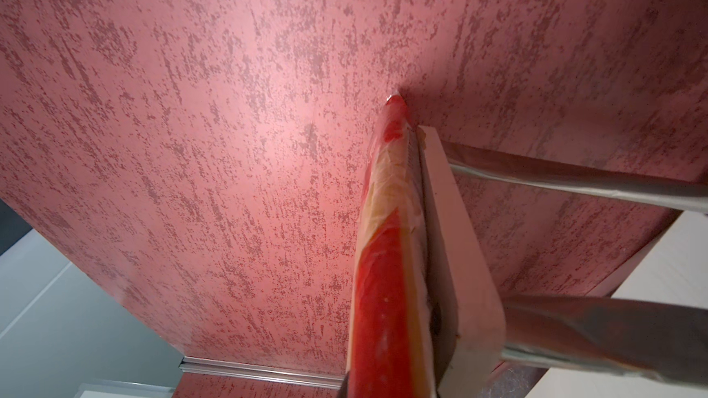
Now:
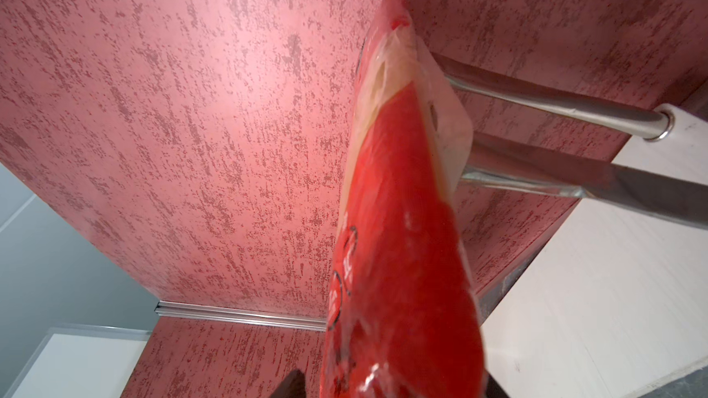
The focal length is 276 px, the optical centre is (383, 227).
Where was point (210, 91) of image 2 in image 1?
[231, 175]
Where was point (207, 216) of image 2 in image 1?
[229, 282]
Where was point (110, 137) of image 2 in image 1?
[140, 217]
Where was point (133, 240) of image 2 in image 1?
[160, 304]
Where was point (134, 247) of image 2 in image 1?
[161, 310]
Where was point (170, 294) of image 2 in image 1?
[194, 351]
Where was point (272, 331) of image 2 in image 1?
[293, 390]
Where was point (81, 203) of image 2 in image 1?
[114, 272]
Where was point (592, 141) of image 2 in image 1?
[637, 206]
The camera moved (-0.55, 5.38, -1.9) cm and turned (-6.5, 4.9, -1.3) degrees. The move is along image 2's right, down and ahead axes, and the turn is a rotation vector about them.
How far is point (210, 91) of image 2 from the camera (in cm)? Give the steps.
Match in image 1: (231, 175)
Lens distortion: small, but non-square pixels can throw off triangulation
Depth: about 34.2 cm
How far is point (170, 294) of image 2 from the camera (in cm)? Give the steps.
Match in image 1: (194, 351)
Lens distortion: small, but non-square pixels can throw off triangulation
Depth: about 83.2 cm
